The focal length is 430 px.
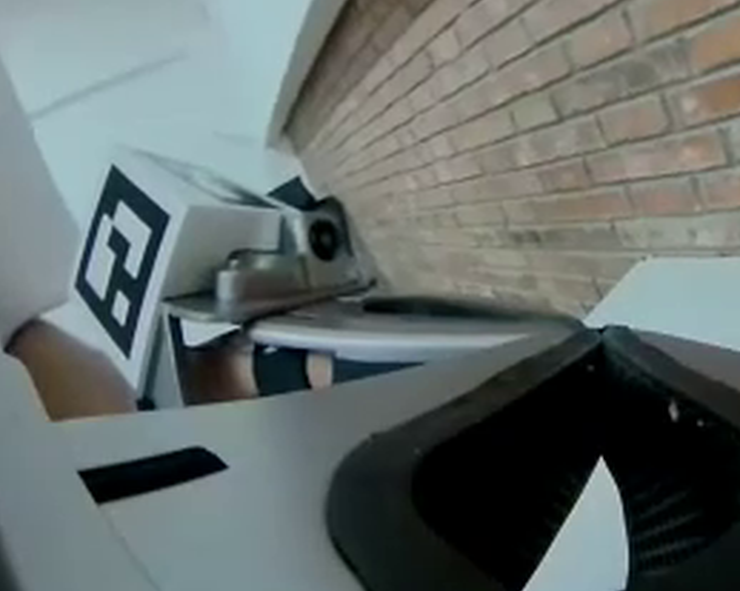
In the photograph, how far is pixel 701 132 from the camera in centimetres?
36.0

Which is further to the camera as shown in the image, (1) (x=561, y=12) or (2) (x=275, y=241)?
(1) (x=561, y=12)

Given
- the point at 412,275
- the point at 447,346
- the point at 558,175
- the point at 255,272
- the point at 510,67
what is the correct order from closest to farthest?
the point at 447,346 < the point at 255,272 < the point at 510,67 < the point at 558,175 < the point at 412,275

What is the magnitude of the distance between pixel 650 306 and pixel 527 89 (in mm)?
379

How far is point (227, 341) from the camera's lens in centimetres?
16.3

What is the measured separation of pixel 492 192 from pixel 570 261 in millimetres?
220

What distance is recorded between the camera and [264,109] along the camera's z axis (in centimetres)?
193.7

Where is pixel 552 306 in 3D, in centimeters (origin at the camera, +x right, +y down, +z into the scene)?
(38.4, 4.2, 92.7)

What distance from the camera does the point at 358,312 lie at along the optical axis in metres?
0.17

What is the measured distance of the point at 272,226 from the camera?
19.0cm

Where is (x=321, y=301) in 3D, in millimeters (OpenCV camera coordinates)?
(-19, 2, 186)

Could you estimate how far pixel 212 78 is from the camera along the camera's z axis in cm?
237.9

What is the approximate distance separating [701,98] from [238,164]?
2.58 m

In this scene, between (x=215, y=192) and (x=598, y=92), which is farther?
(x=598, y=92)

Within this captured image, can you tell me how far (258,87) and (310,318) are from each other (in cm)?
187.8

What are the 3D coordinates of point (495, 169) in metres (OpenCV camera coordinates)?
(0.229, -0.235, 0.804)

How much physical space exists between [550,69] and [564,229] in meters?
0.30

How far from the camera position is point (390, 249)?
185.1 cm

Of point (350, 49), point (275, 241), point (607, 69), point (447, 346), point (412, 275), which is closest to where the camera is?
point (447, 346)

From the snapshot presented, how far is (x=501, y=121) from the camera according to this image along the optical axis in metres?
0.70

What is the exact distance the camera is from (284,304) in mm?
171

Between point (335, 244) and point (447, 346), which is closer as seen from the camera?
point (447, 346)

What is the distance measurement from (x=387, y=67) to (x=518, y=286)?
0.62 m
